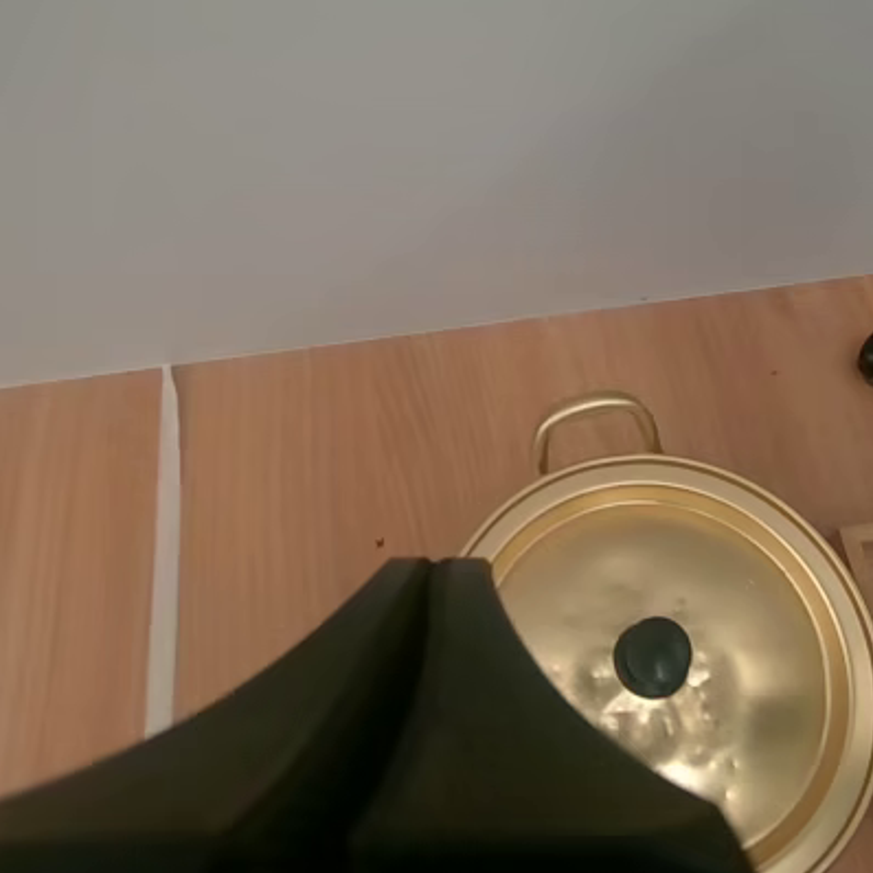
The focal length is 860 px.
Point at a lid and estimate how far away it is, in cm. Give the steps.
Pixel: (676, 599)
Endpoints: (539, 469), (872, 791)
Span in pixels = √((872 − 539)² + (791 − 469)²) = 463 px
Real span ≈ 16.8 cm
Depth = focal length × real span / span in pixels = 860 × 16.8 / 463 = 31.2 cm
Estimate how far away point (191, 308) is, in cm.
43.0
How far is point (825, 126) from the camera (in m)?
0.374
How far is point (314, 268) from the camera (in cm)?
41.3
